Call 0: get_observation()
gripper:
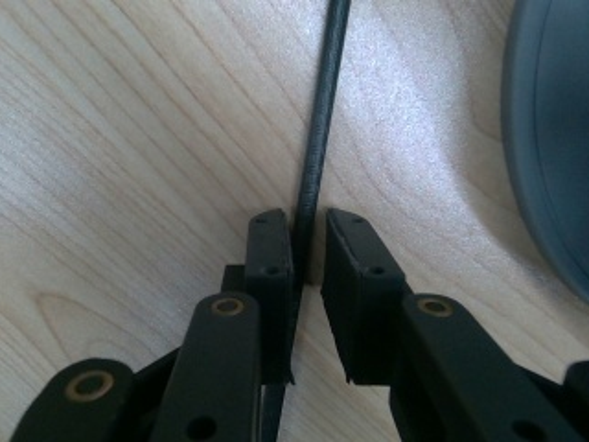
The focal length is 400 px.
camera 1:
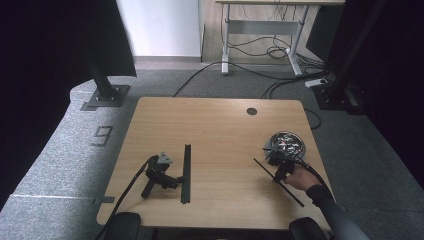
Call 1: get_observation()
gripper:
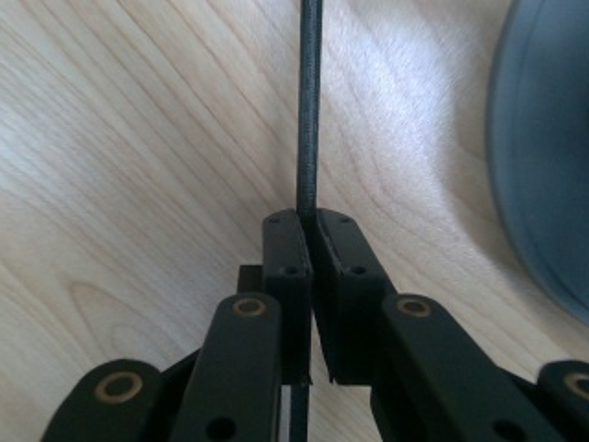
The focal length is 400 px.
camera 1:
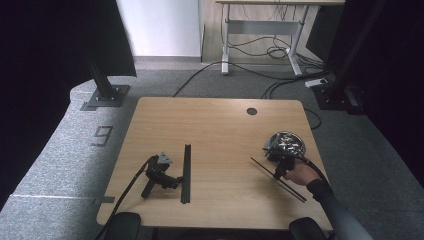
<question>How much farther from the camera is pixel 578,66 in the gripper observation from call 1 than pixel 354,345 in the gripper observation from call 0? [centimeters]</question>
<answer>3.3 cm</answer>
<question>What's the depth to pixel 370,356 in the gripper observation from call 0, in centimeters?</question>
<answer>approx. 7.7 cm</answer>
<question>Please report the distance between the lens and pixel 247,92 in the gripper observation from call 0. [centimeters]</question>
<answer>approx. 9.9 cm</answer>
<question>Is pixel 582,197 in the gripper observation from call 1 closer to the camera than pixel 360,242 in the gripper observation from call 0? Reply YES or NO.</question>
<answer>NO</answer>
